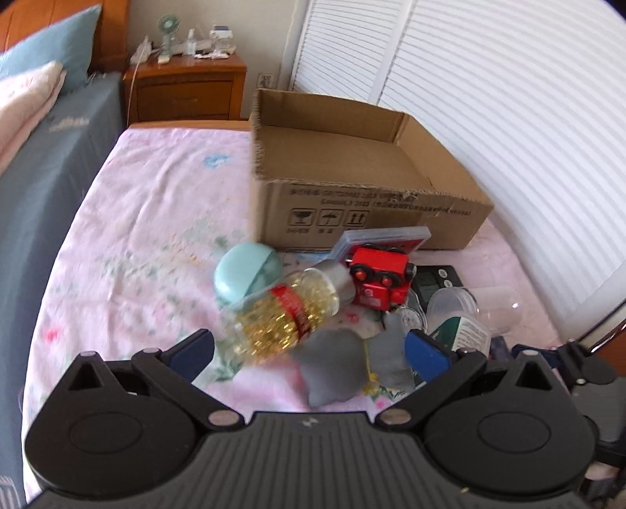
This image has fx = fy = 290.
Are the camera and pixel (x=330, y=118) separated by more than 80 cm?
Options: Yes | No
No
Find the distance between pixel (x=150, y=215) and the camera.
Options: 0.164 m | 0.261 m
0.261 m
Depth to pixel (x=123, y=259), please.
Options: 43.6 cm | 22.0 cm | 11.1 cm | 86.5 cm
22.0 cm
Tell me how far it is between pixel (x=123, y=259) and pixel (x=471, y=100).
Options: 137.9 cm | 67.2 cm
67.2 cm
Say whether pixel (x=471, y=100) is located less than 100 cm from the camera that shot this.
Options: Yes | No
Yes
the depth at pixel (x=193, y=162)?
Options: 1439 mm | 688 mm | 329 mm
329 mm
